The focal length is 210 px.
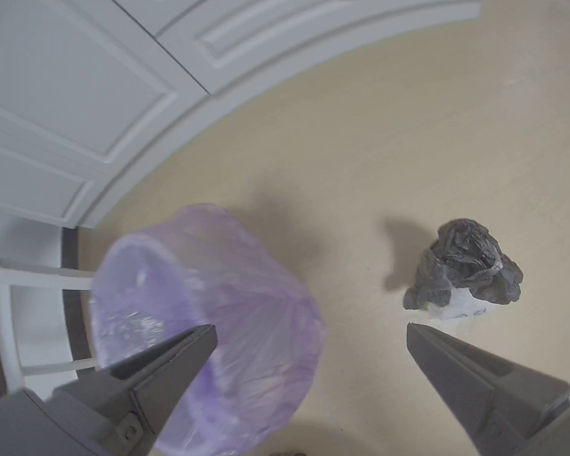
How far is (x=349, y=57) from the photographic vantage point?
1.317 feet

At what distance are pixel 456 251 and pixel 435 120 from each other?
11.72 inches

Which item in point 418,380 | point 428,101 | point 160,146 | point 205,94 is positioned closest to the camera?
point 418,380

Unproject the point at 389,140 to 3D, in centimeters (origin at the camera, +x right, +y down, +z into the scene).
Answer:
(19.1, -16.2, 33.9)

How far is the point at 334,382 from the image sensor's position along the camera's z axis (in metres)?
0.308

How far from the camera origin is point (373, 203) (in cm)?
33.4

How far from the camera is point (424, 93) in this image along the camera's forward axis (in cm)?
32.3

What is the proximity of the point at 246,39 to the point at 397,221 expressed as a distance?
0.457 meters

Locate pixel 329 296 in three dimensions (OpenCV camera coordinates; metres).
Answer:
(0.074, 0.115, 0.339)

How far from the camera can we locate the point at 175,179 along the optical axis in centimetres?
54.1

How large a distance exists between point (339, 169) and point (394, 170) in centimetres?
9.8

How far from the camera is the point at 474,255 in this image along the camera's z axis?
0.490 ft

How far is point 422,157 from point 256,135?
0.352 meters

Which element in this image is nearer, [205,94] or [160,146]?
[205,94]

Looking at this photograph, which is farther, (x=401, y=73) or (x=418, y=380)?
(x=401, y=73)

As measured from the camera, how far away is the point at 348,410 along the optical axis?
28.8cm

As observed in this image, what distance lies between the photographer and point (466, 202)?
270 millimetres

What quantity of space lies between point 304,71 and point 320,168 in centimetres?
28.0

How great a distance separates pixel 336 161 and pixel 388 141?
105mm

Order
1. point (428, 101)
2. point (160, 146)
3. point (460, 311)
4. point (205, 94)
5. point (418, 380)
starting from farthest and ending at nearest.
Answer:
point (160, 146) → point (205, 94) → point (428, 101) → point (418, 380) → point (460, 311)

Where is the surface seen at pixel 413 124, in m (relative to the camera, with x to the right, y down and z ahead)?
(0.240, -0.197, 0.325)

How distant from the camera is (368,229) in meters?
0.331

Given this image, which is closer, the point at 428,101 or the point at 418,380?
the point at 418,380
